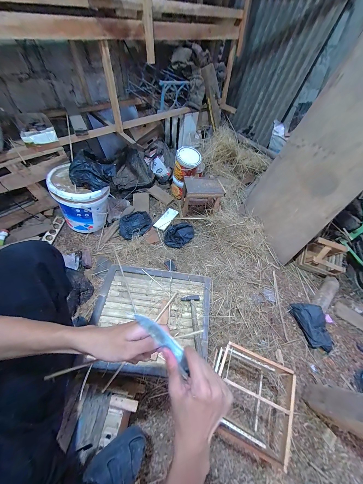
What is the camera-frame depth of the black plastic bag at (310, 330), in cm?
92.7
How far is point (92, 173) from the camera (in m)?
0.848
